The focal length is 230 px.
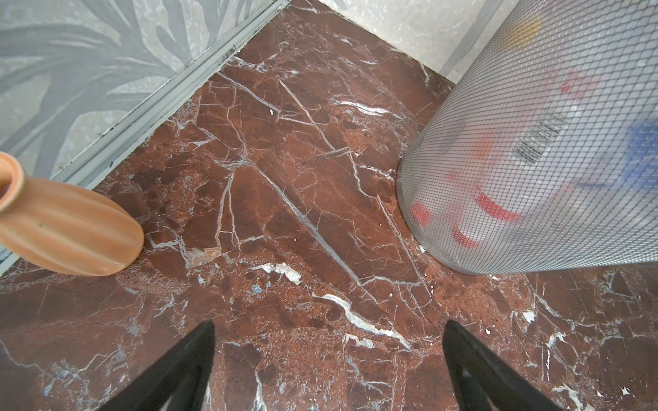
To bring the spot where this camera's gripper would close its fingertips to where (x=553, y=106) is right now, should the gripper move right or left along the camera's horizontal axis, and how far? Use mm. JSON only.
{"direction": "right", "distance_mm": 149}

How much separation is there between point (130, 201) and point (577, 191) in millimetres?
393

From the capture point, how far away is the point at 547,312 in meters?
0.328

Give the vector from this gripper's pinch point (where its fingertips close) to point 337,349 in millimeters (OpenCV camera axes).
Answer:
(11, 93, 151)

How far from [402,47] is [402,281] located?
44.7 cm

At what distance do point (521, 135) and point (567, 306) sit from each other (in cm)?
33.0

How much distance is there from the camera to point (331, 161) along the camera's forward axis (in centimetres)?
33.1

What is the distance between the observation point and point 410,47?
484 mm

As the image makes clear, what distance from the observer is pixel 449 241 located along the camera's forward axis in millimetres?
273

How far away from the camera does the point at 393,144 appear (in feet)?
1.225

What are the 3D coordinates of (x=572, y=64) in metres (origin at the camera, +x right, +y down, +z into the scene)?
(0.147, -0.079, 0.139)

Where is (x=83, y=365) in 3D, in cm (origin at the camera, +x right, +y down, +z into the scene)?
(-20.5, 12.6, 19.3)

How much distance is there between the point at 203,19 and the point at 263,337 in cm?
45.3

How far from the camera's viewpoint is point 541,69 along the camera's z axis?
15.5 centimetres

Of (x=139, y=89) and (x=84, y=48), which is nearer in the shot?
(x=84, y=48)

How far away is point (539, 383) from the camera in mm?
287

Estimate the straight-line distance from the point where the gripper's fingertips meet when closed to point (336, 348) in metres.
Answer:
0.177

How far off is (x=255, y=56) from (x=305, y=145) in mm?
170

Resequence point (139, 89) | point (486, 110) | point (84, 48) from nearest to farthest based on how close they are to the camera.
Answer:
point (486, 110), point (84, 48), point (139, 89)

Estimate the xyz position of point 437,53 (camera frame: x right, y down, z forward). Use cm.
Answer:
(22.8, -29.4, 47.7)

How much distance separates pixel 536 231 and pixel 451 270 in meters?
0.136

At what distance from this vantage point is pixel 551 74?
0.490ft

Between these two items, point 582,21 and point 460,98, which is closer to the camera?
point 582,21

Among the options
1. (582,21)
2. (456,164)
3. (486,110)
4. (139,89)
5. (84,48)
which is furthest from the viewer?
(139,89)

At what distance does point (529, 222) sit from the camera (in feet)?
0.634

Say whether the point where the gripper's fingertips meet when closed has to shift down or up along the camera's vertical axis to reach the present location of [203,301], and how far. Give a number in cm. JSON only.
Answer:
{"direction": "down", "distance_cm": 4.0}

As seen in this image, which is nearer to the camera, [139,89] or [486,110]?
[486,110]
